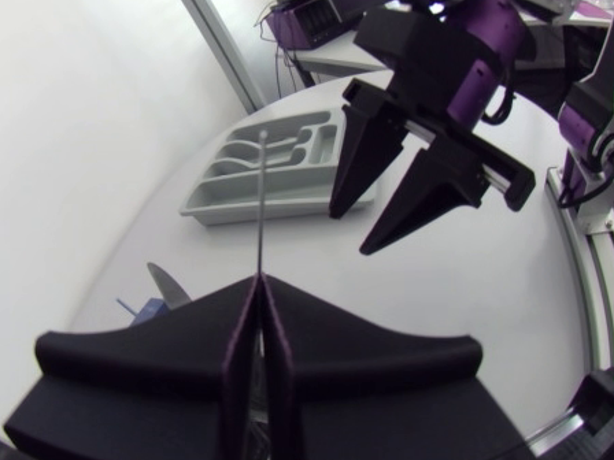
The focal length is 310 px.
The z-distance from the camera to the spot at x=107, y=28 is 62.0 cm.
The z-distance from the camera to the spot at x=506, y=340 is 26.6 cm.
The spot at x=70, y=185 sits 56.5 cm from the camera.
